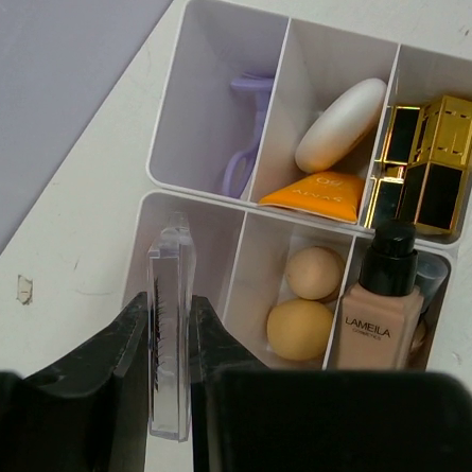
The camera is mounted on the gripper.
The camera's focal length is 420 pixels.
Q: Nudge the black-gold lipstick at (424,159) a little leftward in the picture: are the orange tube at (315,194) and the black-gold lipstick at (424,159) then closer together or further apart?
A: closer together
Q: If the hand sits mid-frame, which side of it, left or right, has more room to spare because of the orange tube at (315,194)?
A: left
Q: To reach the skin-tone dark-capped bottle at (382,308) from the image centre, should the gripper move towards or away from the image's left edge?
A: away from
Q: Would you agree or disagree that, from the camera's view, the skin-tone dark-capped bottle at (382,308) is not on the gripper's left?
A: agree
